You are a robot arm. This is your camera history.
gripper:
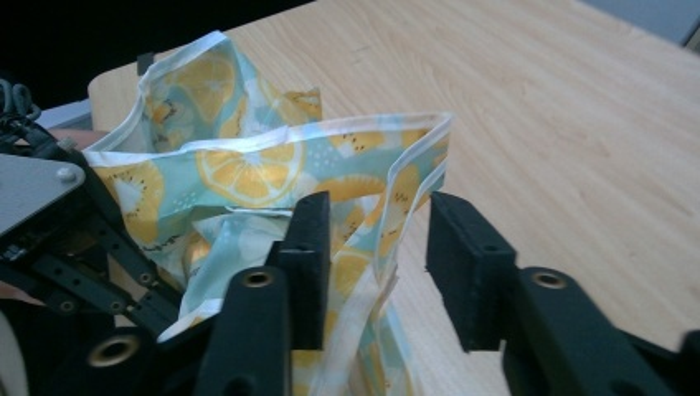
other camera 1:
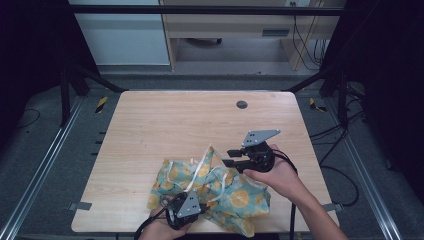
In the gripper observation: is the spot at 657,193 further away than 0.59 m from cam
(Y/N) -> N
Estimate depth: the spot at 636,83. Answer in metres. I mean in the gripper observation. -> Around 0.357 m.
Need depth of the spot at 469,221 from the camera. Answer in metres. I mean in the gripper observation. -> 0.086 m, roughly.
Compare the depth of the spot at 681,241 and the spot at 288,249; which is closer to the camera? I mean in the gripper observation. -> the spot at 288,249
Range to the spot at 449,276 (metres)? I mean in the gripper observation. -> Depth: 0.087 m.
